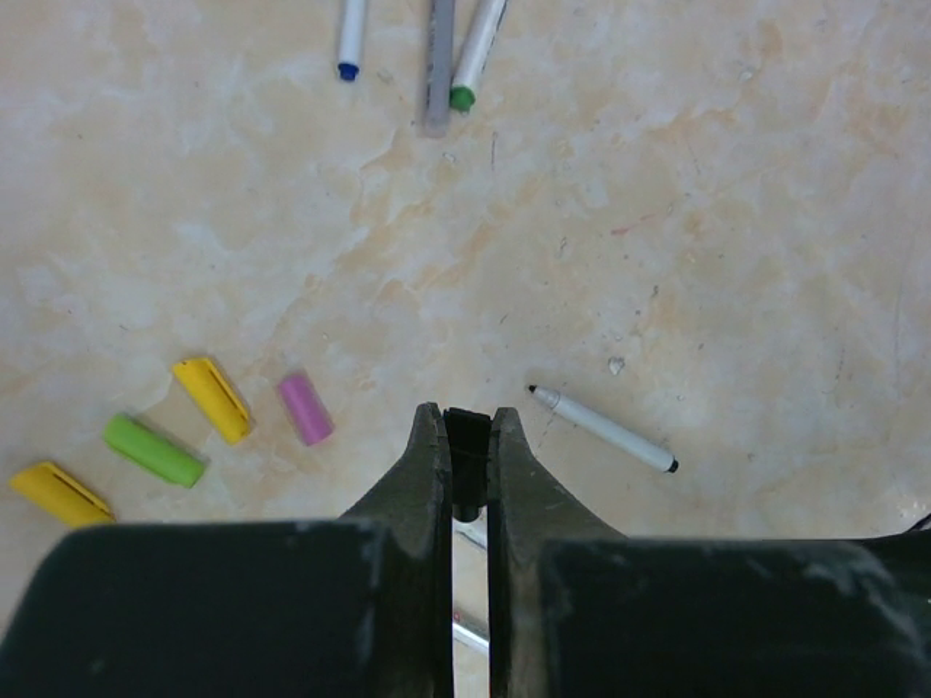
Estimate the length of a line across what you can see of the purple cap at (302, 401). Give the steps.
Physical span ≈ 3.1 cm
Endpoints: (289, 375), (321, 439)
Span in pixels = √((321 − 289)² + (439 − 375)²) = 72 px
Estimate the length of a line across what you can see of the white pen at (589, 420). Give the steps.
Physical span ≈ 8.8 cm
Endpoints: (528, 387), (676, 468)
Span in pixels = √((676 − 528)² + (468 − 387)²) = 169 px
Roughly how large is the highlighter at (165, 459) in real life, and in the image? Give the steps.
Physical span ≈ 4.2 cm
Endpoints: (106, 426), (198, 478)
Span in pixels = √((198 − 106)² + (478 − 426)²) = 106 px
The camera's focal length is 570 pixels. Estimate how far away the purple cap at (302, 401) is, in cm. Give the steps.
Distance from the camera = focal length × physical span ÷ span in pixels = 570 × 3.1 ÷ 72 = 24.5 cm
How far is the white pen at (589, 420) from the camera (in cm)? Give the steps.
Distance from the camera = focal length × physical span ÷ span in pixels = 570 × 8.8 ÷ 169 = 29.7 cm
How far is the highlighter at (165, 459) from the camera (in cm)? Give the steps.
Distance from the camera = focal length × physical span ÷ span in pixels = 570 × 4.2 ÷ 106 = 22.6 cm
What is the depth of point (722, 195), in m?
0.295
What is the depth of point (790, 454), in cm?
30.1
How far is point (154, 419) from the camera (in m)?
0.243
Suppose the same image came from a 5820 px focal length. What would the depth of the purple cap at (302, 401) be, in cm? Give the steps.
Distance from the camera = focal length × physical span ÷ span in pixels = 5820 × 3.1 ÷ 72 = 250.6 cm
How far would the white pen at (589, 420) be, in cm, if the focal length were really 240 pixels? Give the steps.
Distance from the camera = focal length × physical span ÷ span in pixels = 240 × 8.8 ÷ 169 = 12.5 cm
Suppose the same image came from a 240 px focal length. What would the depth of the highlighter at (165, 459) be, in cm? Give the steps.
Distance from the camera = focal length × physical span ÷ span in pixels = 240 × 4.2 ÷ 106 = 9.5 cm
